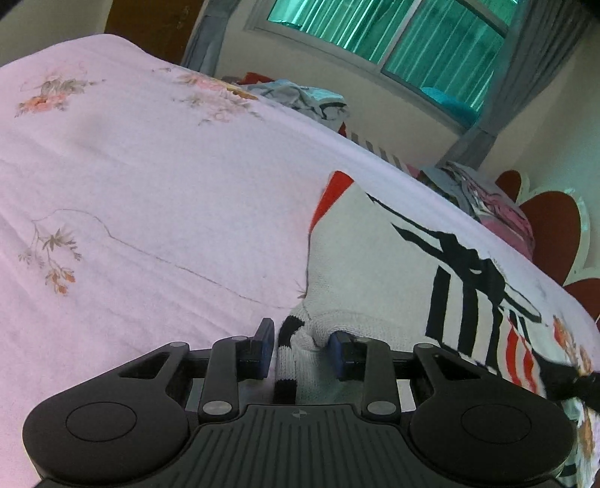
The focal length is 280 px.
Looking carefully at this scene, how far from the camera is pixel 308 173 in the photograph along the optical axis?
0.30m

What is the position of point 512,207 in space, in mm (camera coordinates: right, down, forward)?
(972, -245, 1004)

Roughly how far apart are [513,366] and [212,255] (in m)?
0.29

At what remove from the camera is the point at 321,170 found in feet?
1.06

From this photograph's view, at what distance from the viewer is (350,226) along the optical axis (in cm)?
23.8

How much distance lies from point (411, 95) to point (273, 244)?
5.938 ft

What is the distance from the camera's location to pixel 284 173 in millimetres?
282

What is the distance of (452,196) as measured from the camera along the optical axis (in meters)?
1.09

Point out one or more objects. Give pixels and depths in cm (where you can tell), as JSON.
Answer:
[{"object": "window", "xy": [394, 41]}, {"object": "striped sweater", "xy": [379, 270], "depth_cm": 22.1}, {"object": "pink floral bedsheet", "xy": [150, 180], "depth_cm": 18.9}]

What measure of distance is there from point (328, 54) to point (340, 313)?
1777 mm

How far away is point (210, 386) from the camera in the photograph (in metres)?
0.07

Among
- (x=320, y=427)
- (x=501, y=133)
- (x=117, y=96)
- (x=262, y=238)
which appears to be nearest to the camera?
(x=320, y=427)

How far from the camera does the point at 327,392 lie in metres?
0.13

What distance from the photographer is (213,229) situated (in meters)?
0.19

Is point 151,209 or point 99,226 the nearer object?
point 99,226

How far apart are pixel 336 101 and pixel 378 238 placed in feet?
4.23

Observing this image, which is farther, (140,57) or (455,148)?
(455,148)

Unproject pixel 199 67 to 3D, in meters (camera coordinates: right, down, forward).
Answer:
(-0.619, -1.175, 1.321)
